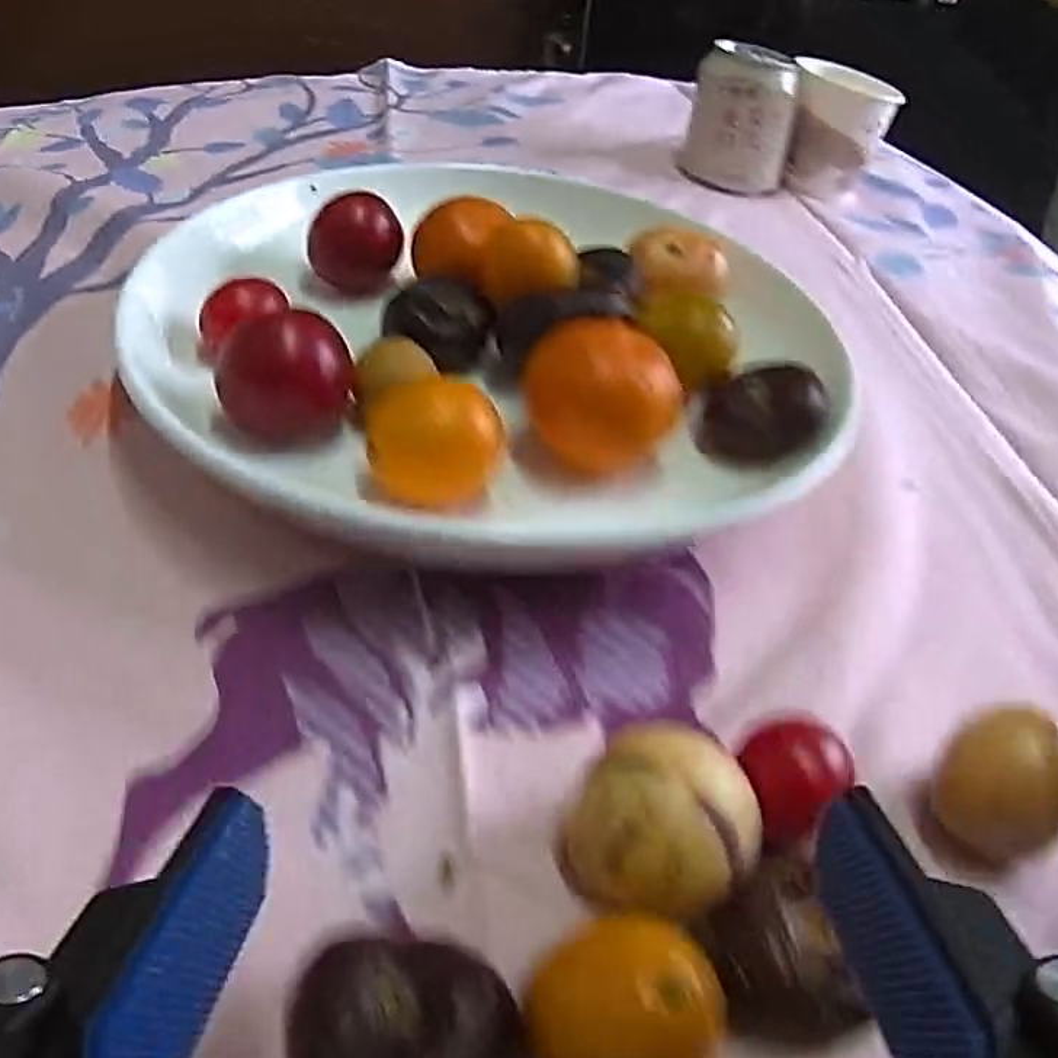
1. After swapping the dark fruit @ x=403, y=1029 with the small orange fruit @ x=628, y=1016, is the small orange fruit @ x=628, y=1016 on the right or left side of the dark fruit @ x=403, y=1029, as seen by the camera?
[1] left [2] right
1
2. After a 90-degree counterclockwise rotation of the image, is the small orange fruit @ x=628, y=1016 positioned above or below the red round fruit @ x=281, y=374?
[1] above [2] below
1
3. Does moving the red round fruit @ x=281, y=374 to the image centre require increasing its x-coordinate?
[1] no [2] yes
2
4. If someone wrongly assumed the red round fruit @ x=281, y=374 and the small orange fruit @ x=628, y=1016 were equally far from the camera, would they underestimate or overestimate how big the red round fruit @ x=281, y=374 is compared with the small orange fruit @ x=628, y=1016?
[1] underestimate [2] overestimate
1
